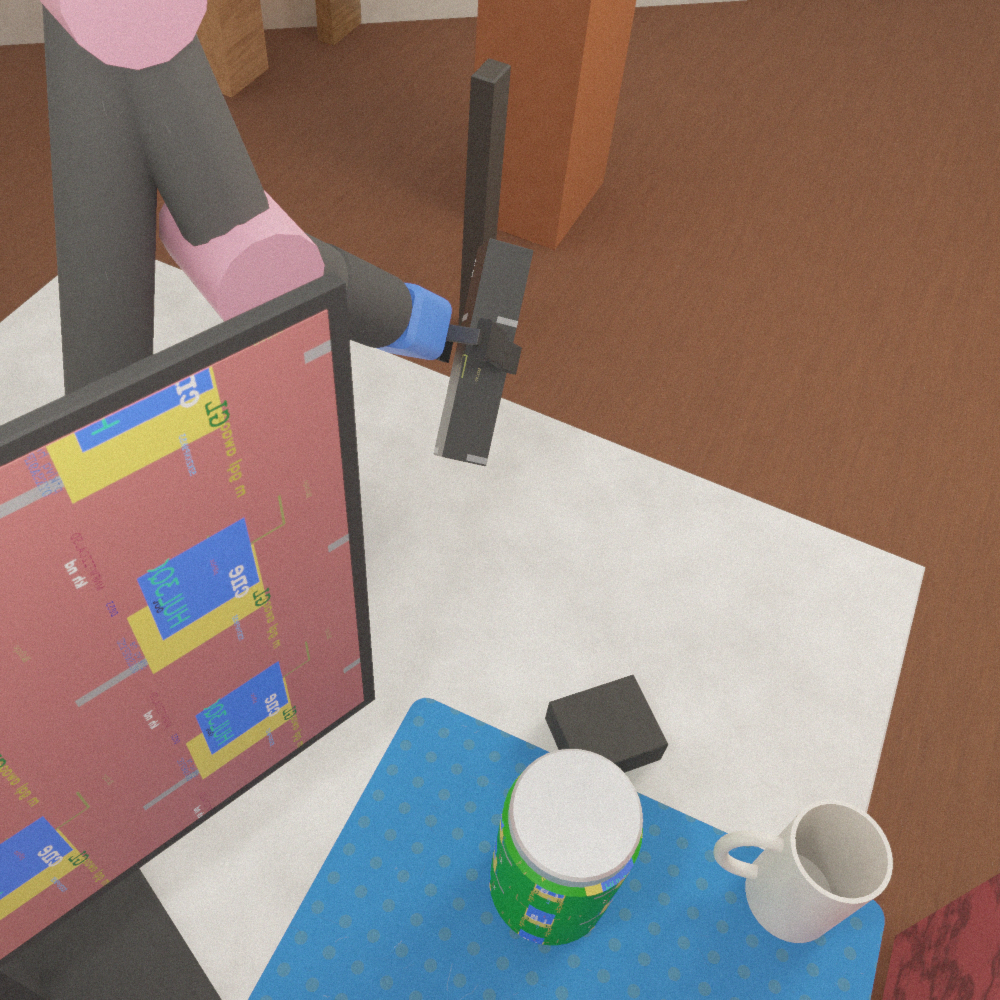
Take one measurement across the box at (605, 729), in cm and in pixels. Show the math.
True span ~ 7.9 cm
Opposite edges: (557, 746), (653, 714)
Apparent span = sqrt((653 - 557)**2 + (746 - 714)**2) = 101 px
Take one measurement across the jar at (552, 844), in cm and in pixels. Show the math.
True span ~ 8.4 cm
Opposite edges: (497, 833), (634, 862)
Apparent span = sqrt((634 - 497)**2 + (862 - 833)**2) = 140 px
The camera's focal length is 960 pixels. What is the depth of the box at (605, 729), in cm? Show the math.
Depth = focal length * true span / apparent span = 960 * 7.9 / 101 = 75.1 cm
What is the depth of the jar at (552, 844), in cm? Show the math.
Depth = focal length * true span / apparent span = 960 * 8.4 / 140 = 57.6 cm
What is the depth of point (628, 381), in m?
2.205
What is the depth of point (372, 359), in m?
1.003
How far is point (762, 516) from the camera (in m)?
0.915
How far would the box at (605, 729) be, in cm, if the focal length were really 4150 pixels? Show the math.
Depth = focal length * true span / apparent span = 4150 * 7.9 / 101 = 324.6 cm
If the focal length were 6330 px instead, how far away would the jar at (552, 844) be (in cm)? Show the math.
Depth = focal length * true span / apparent span = 6330 * 8.4 / 140 = 379.8 cm
